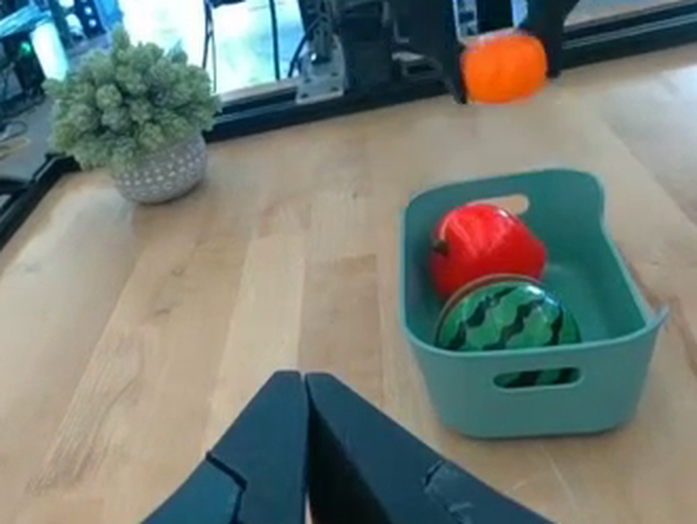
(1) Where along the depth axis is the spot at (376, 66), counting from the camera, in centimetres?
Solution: 70.4 cm.
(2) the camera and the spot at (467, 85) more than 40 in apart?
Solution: No.
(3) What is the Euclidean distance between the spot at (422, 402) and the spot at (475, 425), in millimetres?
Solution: 39 mm.
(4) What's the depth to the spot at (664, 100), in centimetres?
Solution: 59.6 cm.
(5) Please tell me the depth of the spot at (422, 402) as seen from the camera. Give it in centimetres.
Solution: 34.7 cm.
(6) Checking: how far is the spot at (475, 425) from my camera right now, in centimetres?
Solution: 31.4 cm.
